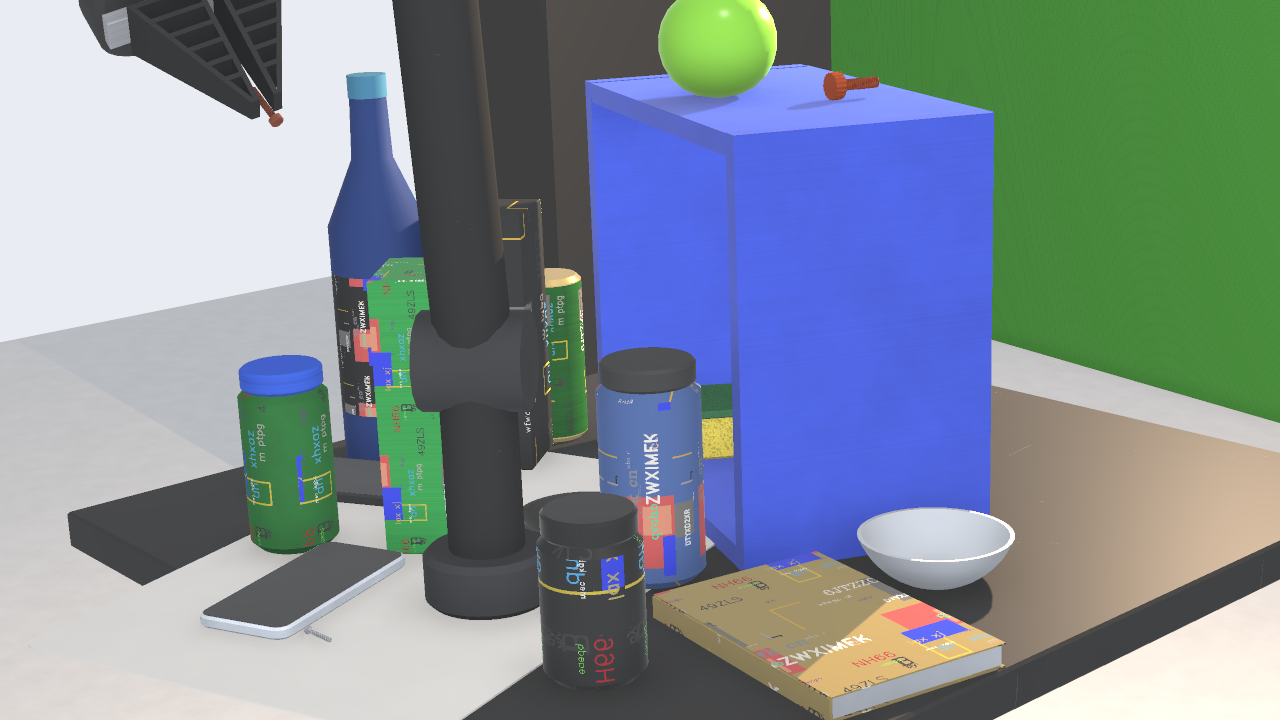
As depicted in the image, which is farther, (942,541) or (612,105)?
(612,105)

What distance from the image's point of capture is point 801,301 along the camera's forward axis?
1230mm

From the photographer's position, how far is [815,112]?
1276mm

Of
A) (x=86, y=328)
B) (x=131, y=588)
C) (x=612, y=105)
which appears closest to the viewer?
(x=612, y=105)

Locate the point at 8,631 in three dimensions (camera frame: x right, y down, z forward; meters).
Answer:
(-1.175, 0.505, 3.592)

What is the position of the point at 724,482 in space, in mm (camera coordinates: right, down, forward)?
(61, 89, 1400)

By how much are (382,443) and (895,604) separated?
0.366 m

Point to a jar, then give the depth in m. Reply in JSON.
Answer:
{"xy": [592, 591], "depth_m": 1.077}

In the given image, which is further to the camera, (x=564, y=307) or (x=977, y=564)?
(x=564, y=307)

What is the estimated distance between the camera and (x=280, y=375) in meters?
1.294

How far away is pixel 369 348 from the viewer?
4.876ft

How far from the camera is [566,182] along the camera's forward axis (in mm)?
3198

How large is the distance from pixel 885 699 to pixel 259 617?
0.396 metres

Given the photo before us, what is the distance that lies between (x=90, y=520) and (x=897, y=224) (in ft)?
2.067

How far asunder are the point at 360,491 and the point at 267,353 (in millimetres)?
4171

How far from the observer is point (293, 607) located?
1.214 meters

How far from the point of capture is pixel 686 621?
116.5cm

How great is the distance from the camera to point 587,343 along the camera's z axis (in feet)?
10.793
